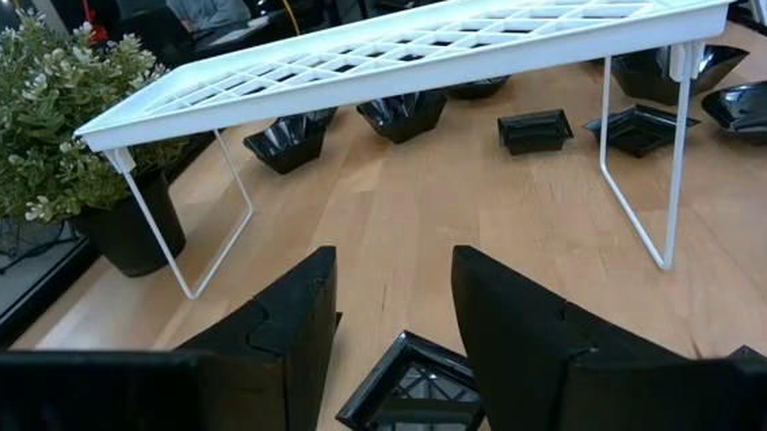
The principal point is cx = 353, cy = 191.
Prompt: Give the small green potted plant's coordinates in the camera frame, in centimeters, with axes x right, y down, z forward.
Response: (-21.4, -6.8, 28.4)

